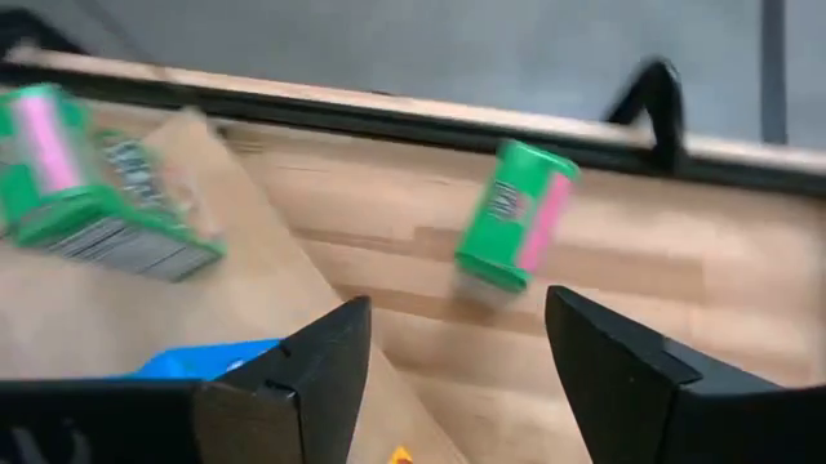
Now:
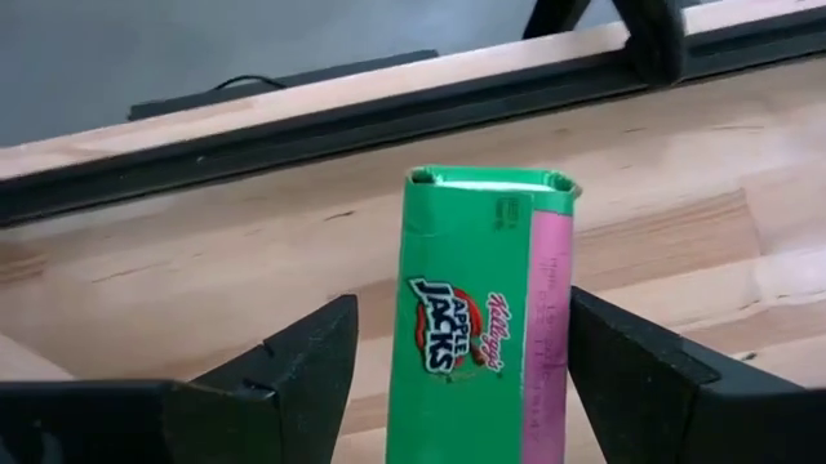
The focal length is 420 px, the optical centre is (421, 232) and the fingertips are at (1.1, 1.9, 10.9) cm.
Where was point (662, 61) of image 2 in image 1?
[666, 158]
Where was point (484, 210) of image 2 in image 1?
[535, 162]
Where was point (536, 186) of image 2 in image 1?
[561, 163]
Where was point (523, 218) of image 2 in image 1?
[550, 171]
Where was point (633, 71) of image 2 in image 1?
[648, 161]
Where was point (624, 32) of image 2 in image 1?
[653, 138]
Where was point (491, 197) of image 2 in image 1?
[539, 159]
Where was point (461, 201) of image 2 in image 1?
[527, 156]
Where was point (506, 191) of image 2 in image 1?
[547, 159]
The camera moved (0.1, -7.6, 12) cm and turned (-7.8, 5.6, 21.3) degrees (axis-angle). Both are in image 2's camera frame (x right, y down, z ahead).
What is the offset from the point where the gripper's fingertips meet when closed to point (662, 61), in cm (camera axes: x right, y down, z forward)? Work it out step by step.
In image 1: (666, 158)
Lens distortion: small
Corrected for the turn = (666, 158) rotated by (7.8, -5.6, -21.3) degrees = (571, 26)
Shift in x = 571 - 662 = -91 px
Pixels from centre = 571 - 421 = 150 px
Depth = (focal length × move right - pixels from centre × move ahead) / shift = (420 × 0.1 - 150 × 12) / (-91) = (42 - 1800) / (-91) = -1758 / (-91) = 19.3 cm
Right of the camera ≈ 11.2 cm
Down from the camera ≈ -8.0 cm
From the fingertips = (right, down, depth) - fingertips = (11.2, -8.0, 19.3) - (1.1, 1.9, 10.9) = (10.1, -9.9, 8.4) cm
Would closing now pinch that exact spot? no
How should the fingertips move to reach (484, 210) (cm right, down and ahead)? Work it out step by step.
In image 1: (535, 162)
Lens distortion: small
Corrected for the turn = (535, 162) rotated by (7.8, -5.6, -21.3) degrees = (452, 74)
Shift in y = 74 - 210 = -136 px
Pixels from centre = 74 - 232 = -158 px
Depth = (focal length × move down - pixels from centre × move ahead) / shift = (420 × (-7.6) - (-158) × 12) / (-136) = (-3192 - (-1896)) / (-136) = -1296 / (-136) = 9.5 cm
Right of the camera = (x - centre x) × depth / focal length = (484 - 421) × 9.5 / 420 = 1.4 cm
Down from the camera = (y - centre y) × depth / focal length = (210 - 232) × 9.5 / 420 = -0.5 cm
From the fingertips = (right, down, depth) - fingertips = (1.4, -0.5, 9.5) - (1.1, 1.9, 10.9) = (0.3, -2.4, -1.4) cm
Would closing now pinch that exact spot? no
